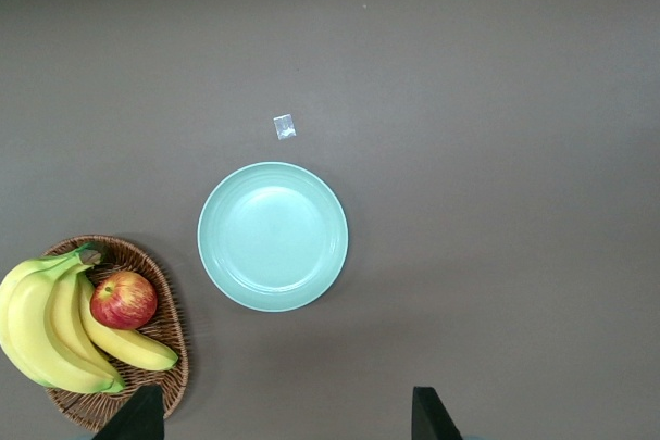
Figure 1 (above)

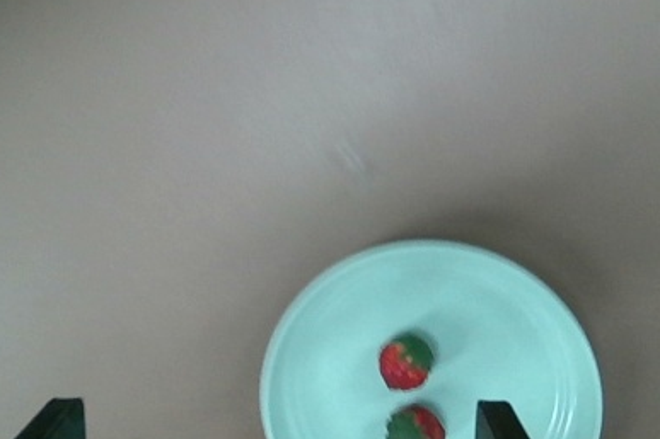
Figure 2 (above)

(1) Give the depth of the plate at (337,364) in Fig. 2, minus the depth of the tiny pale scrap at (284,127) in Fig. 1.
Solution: -15.0 centimetres.
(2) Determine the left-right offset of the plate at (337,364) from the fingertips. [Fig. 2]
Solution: Right by 1.8 centimetres.
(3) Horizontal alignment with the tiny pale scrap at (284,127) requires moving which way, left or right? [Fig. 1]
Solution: Left.
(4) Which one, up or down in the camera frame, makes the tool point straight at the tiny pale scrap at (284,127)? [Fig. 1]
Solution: Up.
